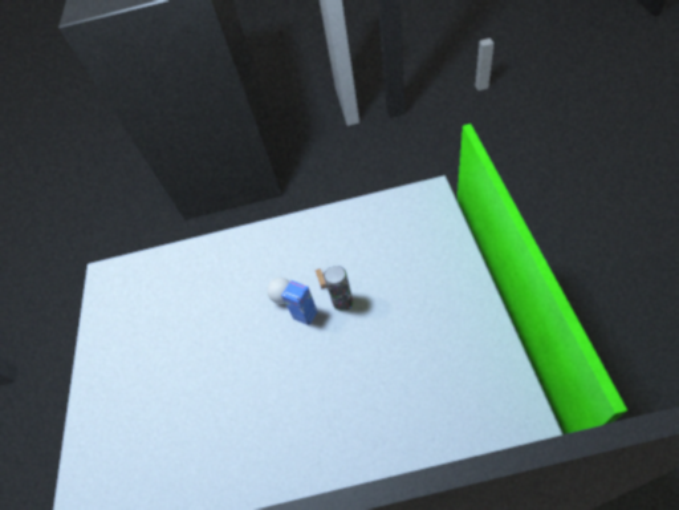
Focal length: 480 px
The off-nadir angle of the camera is 36°.
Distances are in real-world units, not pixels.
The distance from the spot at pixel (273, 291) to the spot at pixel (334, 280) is 18.0 centimetres.
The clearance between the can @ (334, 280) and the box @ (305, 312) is 3.9 centimetres.
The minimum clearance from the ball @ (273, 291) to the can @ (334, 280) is 9.6 centimetres.
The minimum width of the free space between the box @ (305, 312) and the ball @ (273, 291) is 2.2 centimetres.
